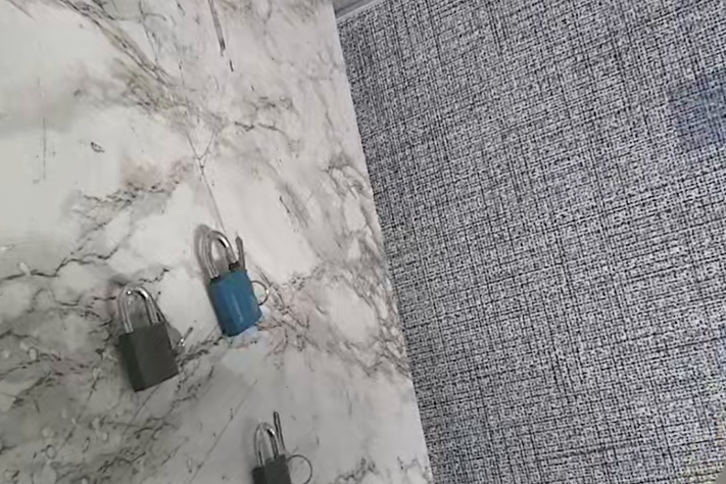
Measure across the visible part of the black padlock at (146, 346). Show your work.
True size: about 5.2 cm
Edge pixels: (127, 287), (159, 383)
Size in the image = sqrt((159 - 127)^2 + (383 - 287)^2) = 101 px
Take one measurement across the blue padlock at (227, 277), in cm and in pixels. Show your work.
True size: about 6.8 cm
Edge pixels: (213, 229), (243, 332)
Size in the image = sqrt((243 - 213)^2 + (332 - 229)^2) = 107 px
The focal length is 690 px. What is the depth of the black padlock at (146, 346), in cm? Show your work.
Depth = focal length * true size / size in the image = 690 * 5.2 / 101 = 35.5 cm
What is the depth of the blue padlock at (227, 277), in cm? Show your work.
Depth = focal length * true size / size in the image = 690 * 6.8 / 107 = 43.9 cm
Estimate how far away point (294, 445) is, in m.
0.486
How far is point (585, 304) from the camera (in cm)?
74.4
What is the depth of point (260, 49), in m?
0.595
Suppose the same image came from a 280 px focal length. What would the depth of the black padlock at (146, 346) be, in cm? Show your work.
Depth = focal length * true size / size in the image = 280 * 5.2 / 101 = 14.4 cm
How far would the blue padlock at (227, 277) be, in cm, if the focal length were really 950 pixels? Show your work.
Depth = focal length * true size / size in the image = 950 * 6.8 / 107 = 60.4 cm
